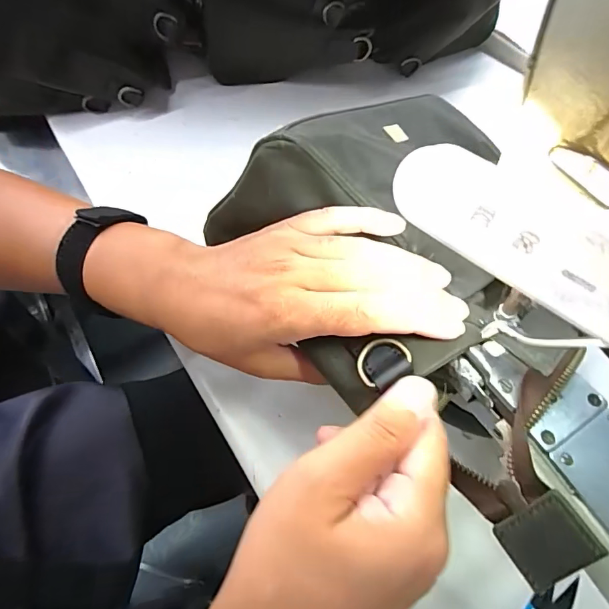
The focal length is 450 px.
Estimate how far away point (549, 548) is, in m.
0.181
